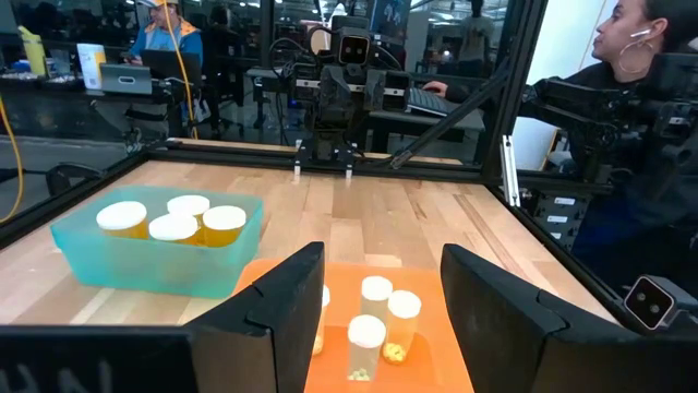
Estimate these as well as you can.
- How far must I push the gripper forward so the fingertips line up with the orange bin @ (x=432, y=371)? In inches, please. Tell me briefly.
- 5.7 in from the fingertips.
- For the fingertips to meet the teal bin @ (x=115, y=262), what sideways, vertical and forward/back shift is required? In inches, please. Tell me briefly.
- 9.9 in to the left, 4.9 in down and 8.4 in forward.
- To line the hand up with the orange bin @ (x=432, y=371), how far left or right, and how far up or down? In inches, please. Answer in a sentence.
- Adjust 2.4 in to the right and 7.6 in down.
- Looking down the gripper's axis, how far ahead of the tips is the white cap @ (x=122, y=214)? In inches, please. Tell me briefly.
- Still 9.7 in.
